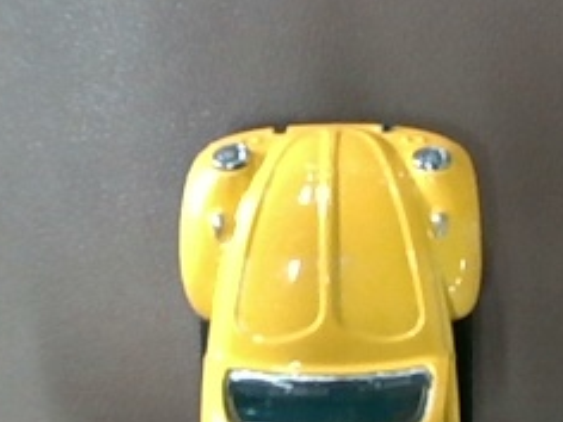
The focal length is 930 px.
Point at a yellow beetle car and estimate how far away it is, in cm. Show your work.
Pixel: (328, 237)
Endpoints: (201, 413), (459, 413)
Size in pixels = 459 − 201 = 258 px
True size ≈ 3.6 cm
Depth = focal length × true size / size in pixels = 930 × 3.6 / 258 = 13.0 cm
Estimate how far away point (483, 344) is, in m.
0.170
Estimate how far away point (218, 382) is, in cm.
12.8
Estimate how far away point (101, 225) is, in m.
0.165
